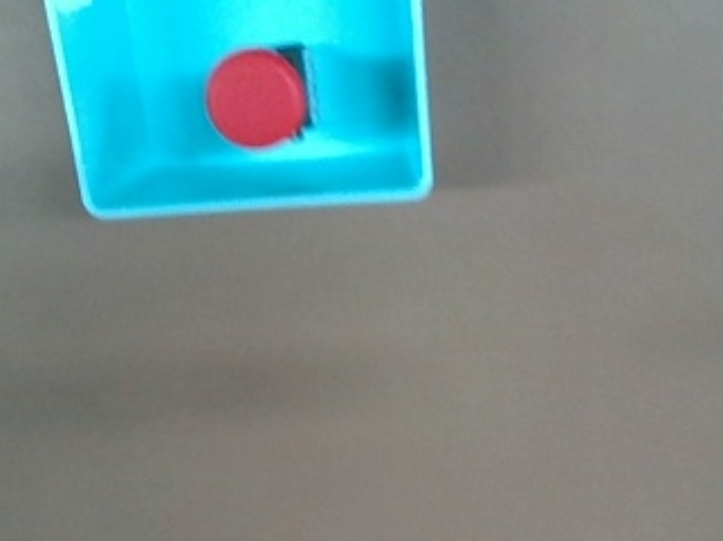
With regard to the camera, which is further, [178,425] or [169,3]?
[178,425]

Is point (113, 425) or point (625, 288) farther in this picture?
point (113, 425)

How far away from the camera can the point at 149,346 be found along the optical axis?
1.493 feet

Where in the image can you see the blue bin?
[405, 66]

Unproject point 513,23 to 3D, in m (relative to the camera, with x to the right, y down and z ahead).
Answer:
(0.069, -0.112, 0.403)

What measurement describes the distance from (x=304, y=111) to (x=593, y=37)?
14.8 centimetres

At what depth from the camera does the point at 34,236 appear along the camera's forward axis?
443 mm

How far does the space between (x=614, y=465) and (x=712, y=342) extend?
8.4cm

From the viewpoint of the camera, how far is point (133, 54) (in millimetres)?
413

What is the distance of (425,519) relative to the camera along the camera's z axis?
1.550 ft

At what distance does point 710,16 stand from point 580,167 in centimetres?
8.8

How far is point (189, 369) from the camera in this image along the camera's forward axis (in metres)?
0.457

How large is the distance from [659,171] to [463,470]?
0.607 feet

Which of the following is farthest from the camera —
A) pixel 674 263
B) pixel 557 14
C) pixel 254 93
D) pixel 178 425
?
pixel 178 425

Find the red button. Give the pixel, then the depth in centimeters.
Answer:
[254,99], 34.1 centimeters

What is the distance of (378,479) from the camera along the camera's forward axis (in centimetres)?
46.7

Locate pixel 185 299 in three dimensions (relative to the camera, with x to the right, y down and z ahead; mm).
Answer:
(-89, 15, 447)

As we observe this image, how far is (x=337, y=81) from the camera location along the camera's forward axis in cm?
41.3

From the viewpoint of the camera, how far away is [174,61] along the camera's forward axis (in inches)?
16.34
